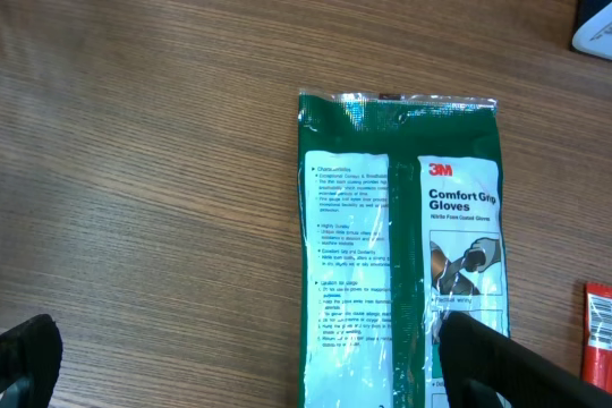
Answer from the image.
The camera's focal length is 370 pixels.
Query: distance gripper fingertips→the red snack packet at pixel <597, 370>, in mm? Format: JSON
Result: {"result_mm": 263}
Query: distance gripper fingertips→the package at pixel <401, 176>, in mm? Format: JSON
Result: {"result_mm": 172}
